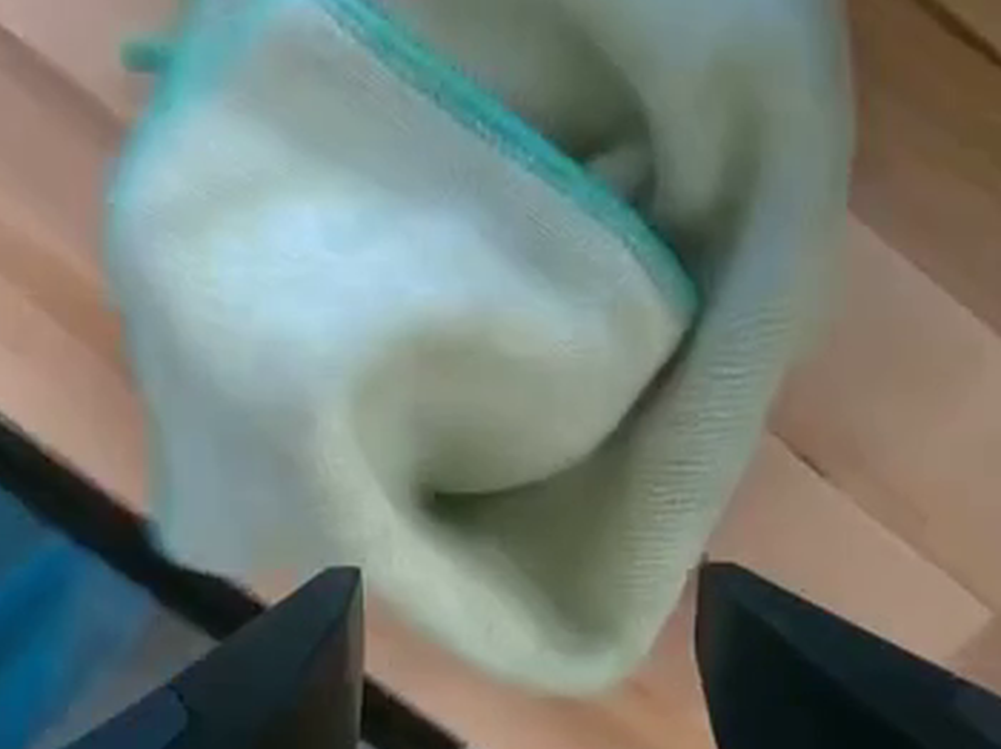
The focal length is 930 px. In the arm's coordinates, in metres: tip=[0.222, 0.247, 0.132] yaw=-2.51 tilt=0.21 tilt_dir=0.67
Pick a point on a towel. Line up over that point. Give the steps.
Towel: pixel (481, 184)
Spot straight below the gripper: (580, 404)
Gap right in the image ≈ -0.019 m
Gap up in the image ≈ 0.041 m
Image right, in the arm's axes = (cos(yaw), sin(yaw)) = (cos(-2.51), sin(-2.51)) = (-0.807, -0.590)
Image up, in the arm's axes = (-sin(yaw), cos(yaw)) = (0.590, -0.807)
Move = gap right × image right + gap up × image up = -0.019 × (-0.807, -0.590) + 0.041 × (0.590, -0.807) = (0.040, -0.022) m
Target = tip + move = (0.222, 0.247) + (0.040, -0.022) = (0.262, 0.225) m
Distance to move = √(0.040² + (-0.022)²) = 0.046 m
Lined up before the move (within 0.02 m)? 0.046 ≥ 0.02, so no
